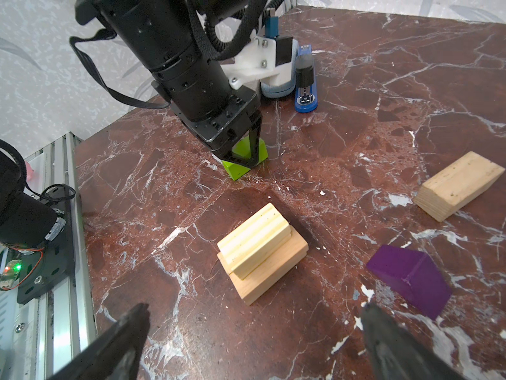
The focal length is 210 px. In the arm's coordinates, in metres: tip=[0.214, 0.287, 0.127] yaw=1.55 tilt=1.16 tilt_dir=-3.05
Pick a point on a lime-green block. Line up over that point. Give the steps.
Lime-green block: pixel (236, 170)
Where the gripper would land: (287, 344)
Error right in the picture ≈ -0.048 m
Error up in the picture ≈ 0.189 m
Picture right, in the arm's axes = (cos(yaw), sin(yaw)) = (cos(1.55), sin(1.55)) = (0.021, 1.000)
Picture up, in the arm's axes = (-sin(yaw), cos(yaw)) = (-1.000, 0.021)
Move = error right × picture right + error up × picture up = -0.048 × (0.021, 1.000) + 0.189 × (-1.000, 0.021) = (-0.190, -0.044) m
New position = tip + move = (0.214, 0.287) + (-0.190, -0.044) = (0.024, 0.243) m
Length of the move = √((-0.190)² + (-0.044)²) = 0.195 m
Lined up before the move (within 0.02 m)? 0.195 ≥ 0.02, so no
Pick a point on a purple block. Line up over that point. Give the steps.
Purple block: pixel (405, 268)
Where the gripper would land: (287, 344)
Error right in the picture ≈ 0.102 m
Error up in the picture ≈ 0.041 m
Picture right, in the arm's axes = (cos(yaw), sin(yaw)) = (cos(1.55), sin(1.55)) = (0.021, 1.000)
Picture up, in the arm's axes = (-sin(yaw), cos(yaw)) = (-1.000, 0.021)
Move = error right × picture right + error up × picture up = 0.102 × (0.021, 1.000) + 0.041 × (-1.000, 0.021) = (-0.039, 0.103) m
New position = tip + move = (0.214, 0.287) + (-0.039, 0.103) = (0.175, 0.390) m
Length of the move = √((-0.039)² + 0.103²) = 0.110 m
Lined up before the move (within 0.02 m)? 0.110 ≥ 0.02, so no
